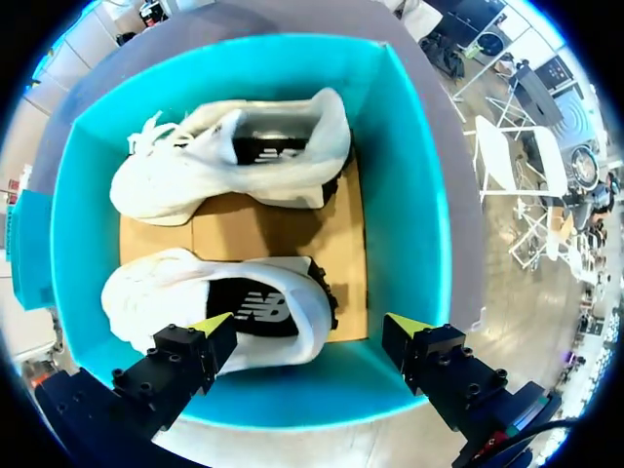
Q: Give the depth of the surface at 362,282 relative to the camera. Answer in centimeters. Number only.
A: 23.5
Q: Give the depth of the surface at 343,294 relative to the camera. Answer in centimeters. Number only.
A: 23.3
Q: Give the depth of the surface at 411,298 relative to the camera. Answer in centimeters. Number only.
A: 13.5
Q: Give the depth of the surface at 323,211 relative to the camera. Answer in centimeters. Number only.
A: 23.6
Q: Give the depth of the surface at 223,206 relative to the camera. Answer in centimeters. Number only.
A: 22.8
